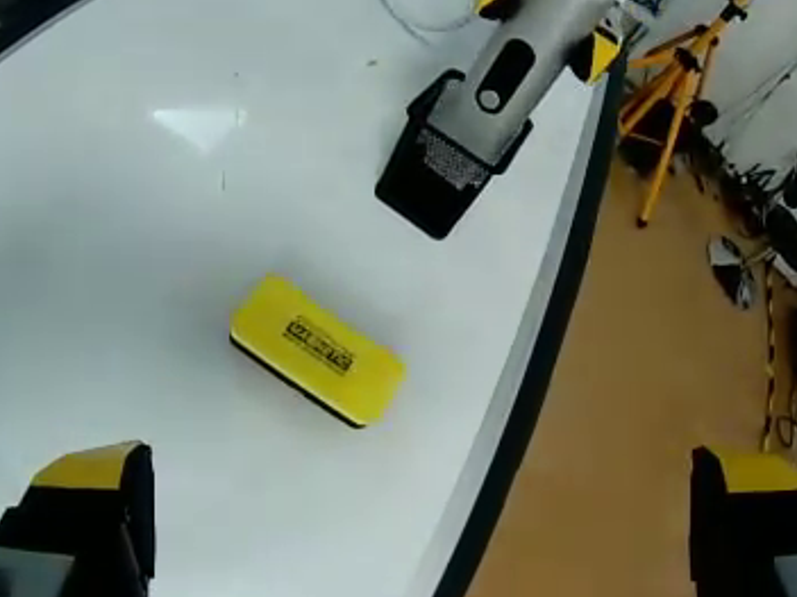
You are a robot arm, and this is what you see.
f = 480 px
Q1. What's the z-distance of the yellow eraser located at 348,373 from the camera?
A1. about 28.1 centimetres

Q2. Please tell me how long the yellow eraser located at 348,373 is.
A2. about 10.6 centimetres

